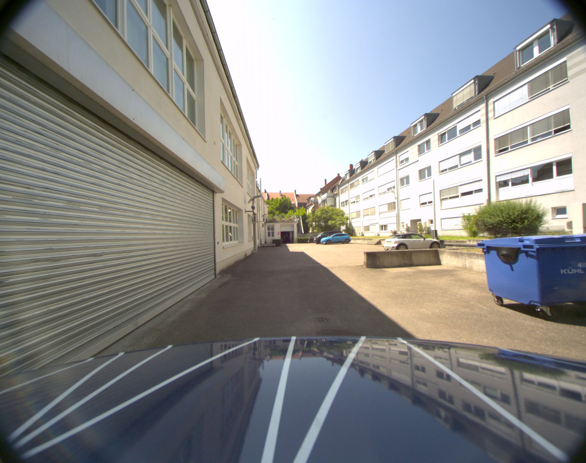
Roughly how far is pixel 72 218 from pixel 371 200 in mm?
37472

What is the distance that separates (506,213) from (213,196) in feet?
53.1

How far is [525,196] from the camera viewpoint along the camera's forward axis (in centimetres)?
1517

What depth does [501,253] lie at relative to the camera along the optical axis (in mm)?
3693

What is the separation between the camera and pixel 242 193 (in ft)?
43.2

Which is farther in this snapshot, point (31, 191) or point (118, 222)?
point (118, 222)

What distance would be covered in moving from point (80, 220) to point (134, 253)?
104 cm

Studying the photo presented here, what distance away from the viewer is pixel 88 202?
106 inches

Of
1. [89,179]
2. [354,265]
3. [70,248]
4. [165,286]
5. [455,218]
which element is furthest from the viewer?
[455,218]

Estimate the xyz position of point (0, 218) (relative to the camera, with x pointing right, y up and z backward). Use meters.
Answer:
(-2.65, 0.14, -1.86)

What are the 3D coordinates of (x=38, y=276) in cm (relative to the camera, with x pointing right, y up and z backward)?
(-264, -44, -212)

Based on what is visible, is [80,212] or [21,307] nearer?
[21,307]

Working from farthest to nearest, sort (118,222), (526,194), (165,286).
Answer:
(526,194) → (165,286) → (118,222)

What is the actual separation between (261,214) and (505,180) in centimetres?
2601

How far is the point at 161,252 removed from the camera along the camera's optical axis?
4307mm

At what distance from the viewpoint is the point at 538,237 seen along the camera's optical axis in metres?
12.5

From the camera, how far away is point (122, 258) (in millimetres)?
3255

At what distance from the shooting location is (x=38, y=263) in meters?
2.14

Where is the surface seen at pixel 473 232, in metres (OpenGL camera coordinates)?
(14.56, 0.09, -16.75)

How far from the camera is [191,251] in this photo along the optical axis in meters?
5.65

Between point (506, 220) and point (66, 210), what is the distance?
710 inches

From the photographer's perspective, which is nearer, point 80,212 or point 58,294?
point 58,294

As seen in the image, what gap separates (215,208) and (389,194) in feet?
95.4
